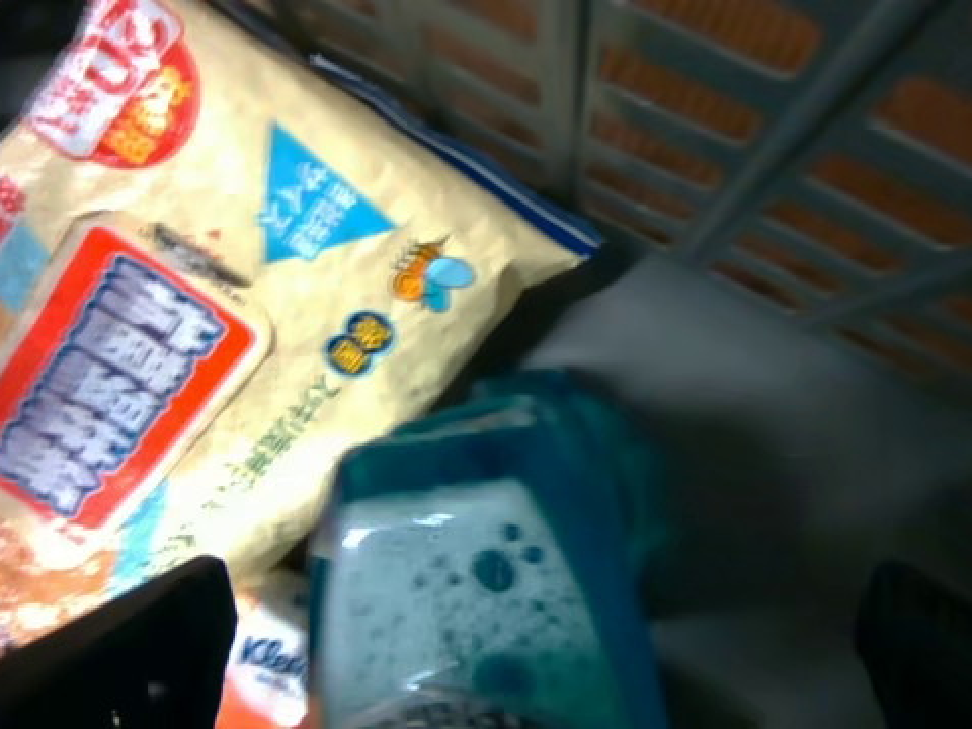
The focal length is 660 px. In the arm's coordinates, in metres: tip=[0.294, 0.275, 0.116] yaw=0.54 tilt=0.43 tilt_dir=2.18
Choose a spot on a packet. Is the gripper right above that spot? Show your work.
Packet: at (308, 211)
Spot straight below the gripper: (548, 469)
Gap right in the picture ≈ -0.054 m
Gap up in the picture ≈ 0.066 m
Picture right, in the arm's axes = (cos(yaw), sin(yaw)) = (cos(0.54), sin(0.54)) = (0.858, 0.514)
Picture up, in the arm's axes = (-sin(yaw), cos(yaw)) = (-0.514, 0.858)
Move = gap right × picture right + gap up × picture up = -0.054 × (0.858, 0.514) + 0.066 × (-0.514, 0.858) = (-0.080, 0.029) m
Target = tip + move = (0.294, 0.275) + (-0.080, 0.029) = (0.214, 0.304) m
Length of the move = √((-0.080)² + 0.029²) = 0.085 m
Lined up (within 0.02 m)? 0.085 ≥ 0.02, so no
